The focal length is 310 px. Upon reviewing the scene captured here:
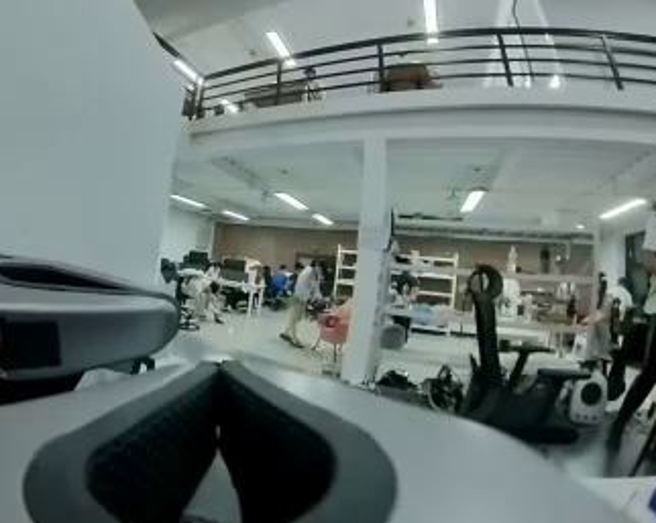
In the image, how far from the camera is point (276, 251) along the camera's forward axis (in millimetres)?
6408

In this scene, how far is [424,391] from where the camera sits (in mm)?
2715

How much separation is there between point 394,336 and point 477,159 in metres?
2.342

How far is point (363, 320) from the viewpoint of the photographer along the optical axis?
2.924m

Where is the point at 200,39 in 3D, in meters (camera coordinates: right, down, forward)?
(-2.351, -4.613, 4.964)

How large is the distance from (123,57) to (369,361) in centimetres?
297.1

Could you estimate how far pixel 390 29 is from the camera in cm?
488.6

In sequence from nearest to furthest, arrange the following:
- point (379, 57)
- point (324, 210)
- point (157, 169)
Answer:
point (157, 169)
point (379, 57)
point (324, 210)

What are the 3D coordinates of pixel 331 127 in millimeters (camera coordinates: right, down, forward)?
(83, -1349, 3018)

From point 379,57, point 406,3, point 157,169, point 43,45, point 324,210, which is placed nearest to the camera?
point 43,45

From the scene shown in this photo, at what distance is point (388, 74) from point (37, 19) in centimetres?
337.9

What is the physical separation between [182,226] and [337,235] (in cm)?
318.0

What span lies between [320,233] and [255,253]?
143.4 centimetres

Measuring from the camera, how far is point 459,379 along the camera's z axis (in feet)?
9.066

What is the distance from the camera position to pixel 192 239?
575.0cm

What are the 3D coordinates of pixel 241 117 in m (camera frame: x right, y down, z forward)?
(-0.925, -1.666, 3.196)

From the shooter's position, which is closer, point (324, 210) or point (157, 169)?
point (157, 169)

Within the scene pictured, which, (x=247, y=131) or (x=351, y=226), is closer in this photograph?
(x=247, y=131)

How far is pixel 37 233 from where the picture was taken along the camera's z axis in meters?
0.765

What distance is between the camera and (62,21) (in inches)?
26.14

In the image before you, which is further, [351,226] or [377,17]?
[351,226]

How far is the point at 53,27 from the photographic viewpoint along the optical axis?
64.0 cm

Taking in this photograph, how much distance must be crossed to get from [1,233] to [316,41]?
250.05 inches
